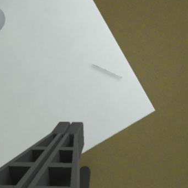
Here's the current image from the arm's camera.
- Measure the sideways offset of the driver bit from the jaws.
- Should be 12 mm to the right.
- Along the gripper's pointing direction, would the driver bit lie beyond a 180 mm advance?
- Yes.
